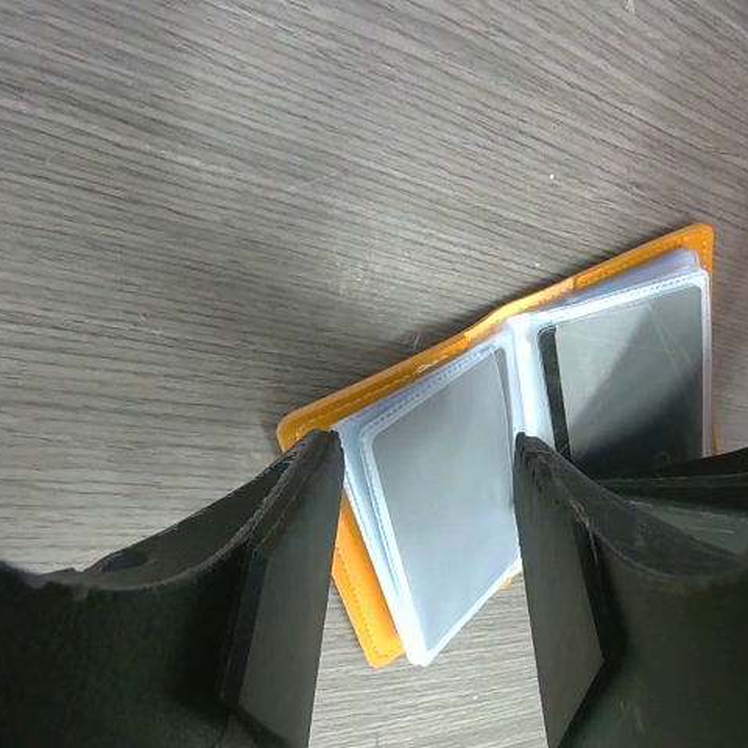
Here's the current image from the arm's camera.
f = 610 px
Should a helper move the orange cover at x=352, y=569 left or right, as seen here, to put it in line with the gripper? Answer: right
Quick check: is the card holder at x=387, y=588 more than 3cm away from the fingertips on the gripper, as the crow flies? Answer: yes
